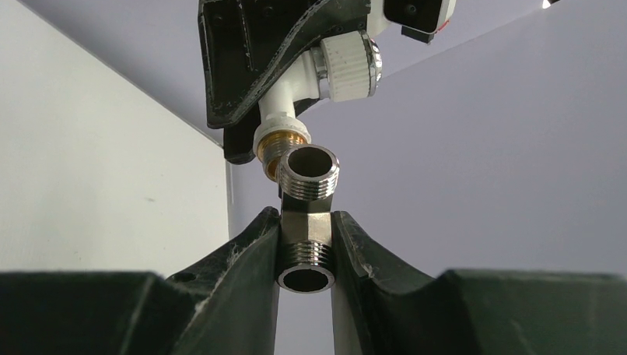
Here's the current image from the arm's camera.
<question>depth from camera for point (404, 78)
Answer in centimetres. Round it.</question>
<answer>88 centimetres</answer>
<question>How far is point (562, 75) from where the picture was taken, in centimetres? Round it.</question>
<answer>71 centimetres</answer>
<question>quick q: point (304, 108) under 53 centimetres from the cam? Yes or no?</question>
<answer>Yes</answer>
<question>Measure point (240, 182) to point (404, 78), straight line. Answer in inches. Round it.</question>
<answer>22 inches</answer>
